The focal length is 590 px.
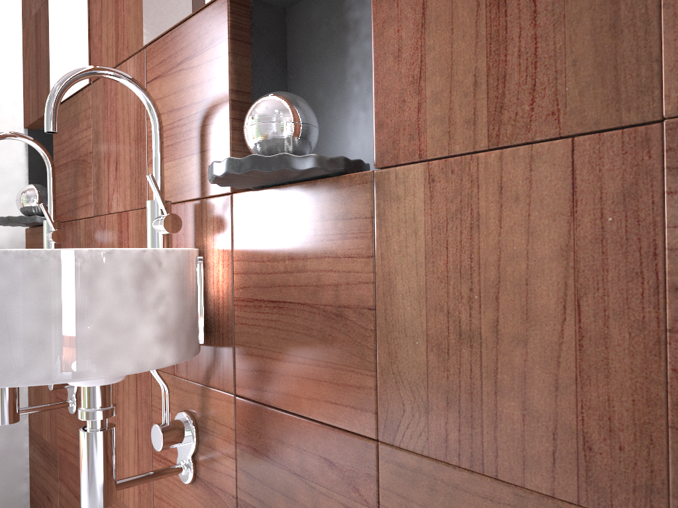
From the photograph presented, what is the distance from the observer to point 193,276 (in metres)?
0.90

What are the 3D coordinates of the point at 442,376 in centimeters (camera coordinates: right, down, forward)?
(11, 13, 61)

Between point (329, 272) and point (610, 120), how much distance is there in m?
0.38

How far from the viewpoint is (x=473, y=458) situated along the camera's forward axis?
1.91 feet

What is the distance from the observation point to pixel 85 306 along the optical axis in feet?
2.41

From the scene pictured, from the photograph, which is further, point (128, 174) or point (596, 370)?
point (128, 174)

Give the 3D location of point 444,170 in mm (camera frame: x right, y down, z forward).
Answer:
(109, -86, 606)

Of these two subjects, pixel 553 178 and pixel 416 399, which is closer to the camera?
pixel 553 178

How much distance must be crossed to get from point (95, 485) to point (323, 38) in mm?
788

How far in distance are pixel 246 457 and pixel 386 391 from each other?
337 millimetres

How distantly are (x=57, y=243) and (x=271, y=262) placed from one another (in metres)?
0.88

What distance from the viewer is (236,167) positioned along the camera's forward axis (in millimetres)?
718

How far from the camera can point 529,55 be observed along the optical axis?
53cm

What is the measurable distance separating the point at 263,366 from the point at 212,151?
0.37m

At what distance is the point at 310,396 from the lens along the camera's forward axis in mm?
779

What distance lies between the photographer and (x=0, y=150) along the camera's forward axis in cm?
183

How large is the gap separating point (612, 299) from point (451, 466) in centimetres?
25

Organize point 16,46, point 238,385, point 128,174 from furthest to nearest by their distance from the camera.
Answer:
point 16,46, point 128,174, point 238,385

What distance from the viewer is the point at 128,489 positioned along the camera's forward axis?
1.25 metres

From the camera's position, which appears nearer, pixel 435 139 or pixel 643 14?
pixel 643 14

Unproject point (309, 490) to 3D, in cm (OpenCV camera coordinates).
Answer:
(-4, 32, 78)

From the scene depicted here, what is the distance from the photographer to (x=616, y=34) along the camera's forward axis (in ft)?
1.55

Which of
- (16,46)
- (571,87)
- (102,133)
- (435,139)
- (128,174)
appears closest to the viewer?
(571,87)
